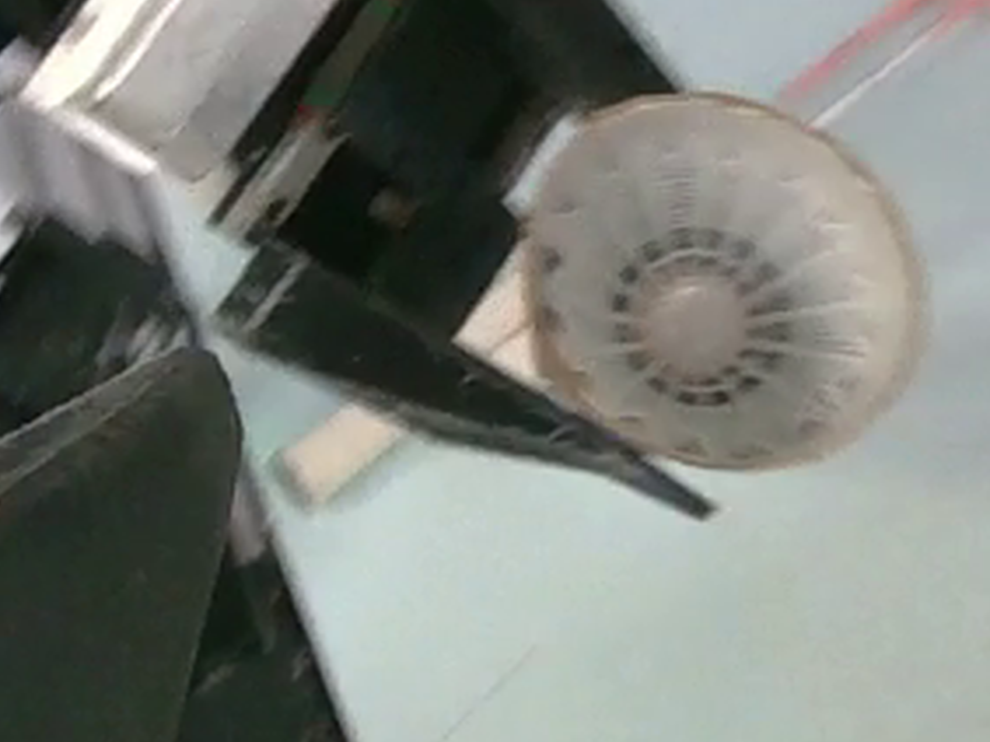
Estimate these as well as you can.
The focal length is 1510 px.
Compared to 0.1 m, is the white shuttlecock at (729, 295) wider? Format: JSON
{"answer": false}

Range to the white shuttlecock at (729, 295)? Answer in metres. Format: JSON
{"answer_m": 0.272}

